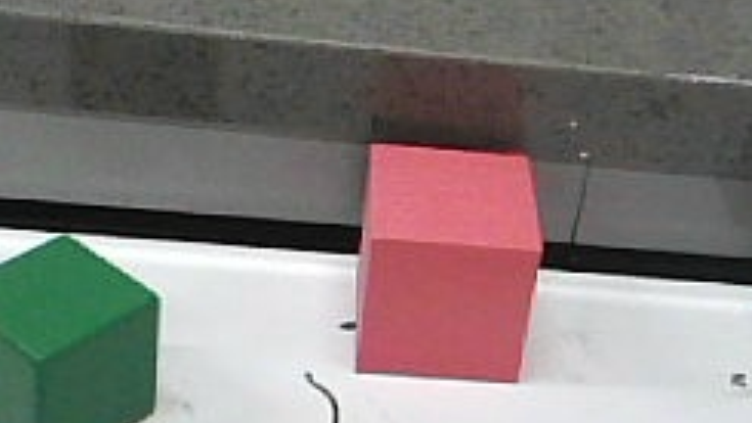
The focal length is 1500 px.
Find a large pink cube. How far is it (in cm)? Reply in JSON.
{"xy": [449, 262], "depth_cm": 51.4}
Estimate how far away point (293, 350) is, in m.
0.545
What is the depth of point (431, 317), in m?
0.526
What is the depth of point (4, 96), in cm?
56.1
